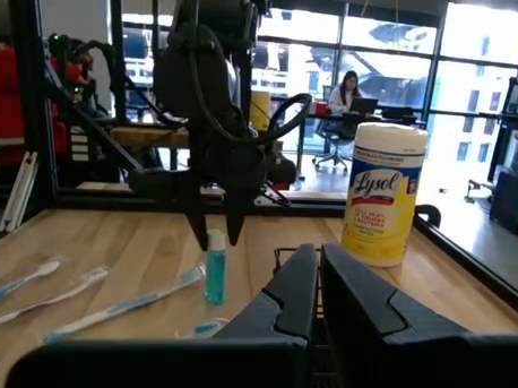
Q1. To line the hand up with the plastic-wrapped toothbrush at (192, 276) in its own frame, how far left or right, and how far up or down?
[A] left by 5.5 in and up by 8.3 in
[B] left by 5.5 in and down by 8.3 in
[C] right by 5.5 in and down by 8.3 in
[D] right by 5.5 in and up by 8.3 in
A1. B

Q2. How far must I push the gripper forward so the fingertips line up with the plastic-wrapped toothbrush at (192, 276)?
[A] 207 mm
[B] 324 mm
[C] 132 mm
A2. B

